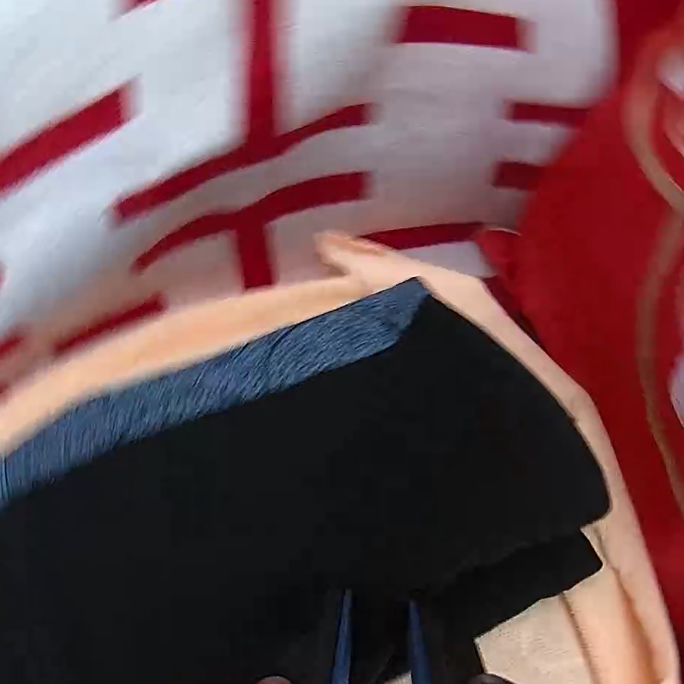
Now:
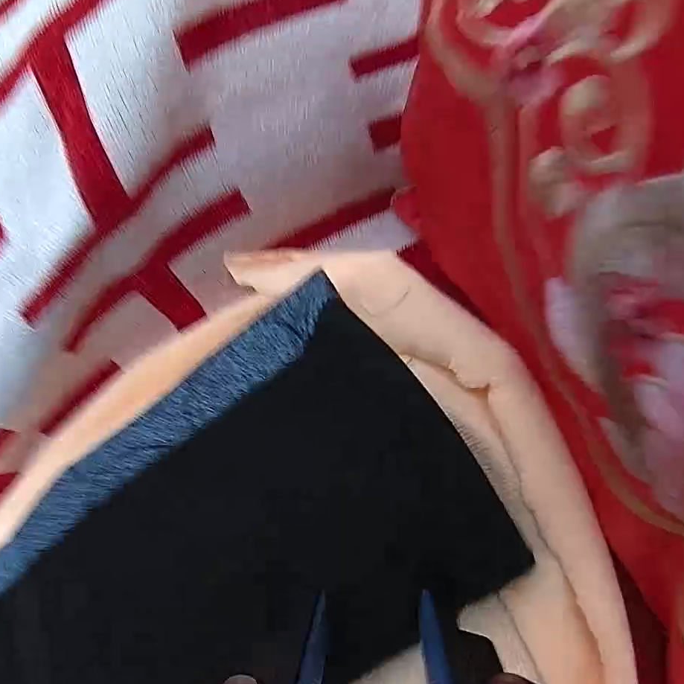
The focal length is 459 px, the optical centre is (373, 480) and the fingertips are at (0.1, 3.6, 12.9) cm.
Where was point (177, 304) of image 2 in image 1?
[255, 261]
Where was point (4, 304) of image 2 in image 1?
[87, 192]
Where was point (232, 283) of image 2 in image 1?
[316, 260]
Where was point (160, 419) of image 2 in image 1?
[227, 370]
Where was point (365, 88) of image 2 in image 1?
[511, 129]
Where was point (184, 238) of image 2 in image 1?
[299, 198]
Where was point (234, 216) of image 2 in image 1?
[352, 196]
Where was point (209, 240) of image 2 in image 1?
[319, 210]
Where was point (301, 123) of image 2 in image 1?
[448, 137]
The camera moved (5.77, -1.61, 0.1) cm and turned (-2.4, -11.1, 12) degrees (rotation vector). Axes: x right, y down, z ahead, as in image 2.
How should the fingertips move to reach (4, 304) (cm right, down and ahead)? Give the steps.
In image 1: (87, 192)
Lens distortion: too large to triangulate
Depth ≈ 13.9 cm
Right of the camera ≈ -16.1 cm
Down from the camera ≈ -7.7 cm
Offset = (right, down, depth) - fingertips = (-16.1, -7.7, 13.9) - (0.1, 3.6, 12.9) = (-16.2, -11.3, 1.0) cm
Between the fingers? no
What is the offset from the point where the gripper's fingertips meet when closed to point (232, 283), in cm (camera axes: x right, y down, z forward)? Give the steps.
In image 1: (316, 260)
Lens distortion: significant, but it mostly cancels in the depth
With the camera's turn undone = (316, 260) rotated by (2.4, 11.1, -12) degrees = (358, 247)
Shift in x = 358 - 232 = 126 px
Pixels from centre = 358 - 373 = -15 px
Depth = (focal length × move right - pixels from centre × move ahead) / shift = (459 × 5.77 - (-15) × 0.1) / 126 = (2648.43 - (-1.5)) / 126 = 2649.93 / 126 = 21.0 cm
Right of the camera ≈ -7.2 cm
Down from the camera ≈ -10.0 cm
Offset = (right, down, depth) - fingertips = (-7.2, -10.0, 21.0) - (0.1, 3.6, 12.9) = (-7.3, -13.6, 8.1) cm
Between the fingers? no
